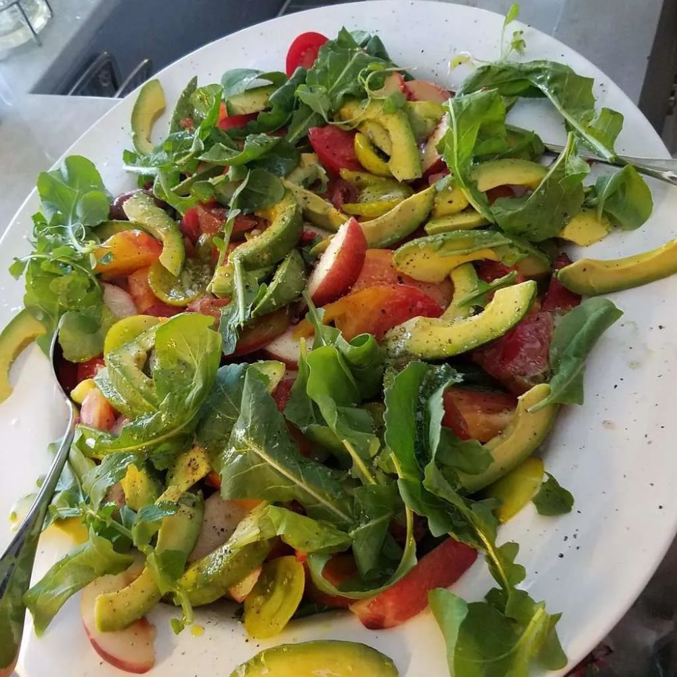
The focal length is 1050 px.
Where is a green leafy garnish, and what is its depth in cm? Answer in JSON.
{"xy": [576, 348], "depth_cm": 47.9}
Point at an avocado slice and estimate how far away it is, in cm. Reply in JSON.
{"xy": [466, 250], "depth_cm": 53.1}
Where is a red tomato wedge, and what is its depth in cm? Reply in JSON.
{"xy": [375, 310], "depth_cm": 53.1}
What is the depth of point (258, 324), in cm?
55.3
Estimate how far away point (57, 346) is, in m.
0.596
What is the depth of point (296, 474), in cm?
47.5
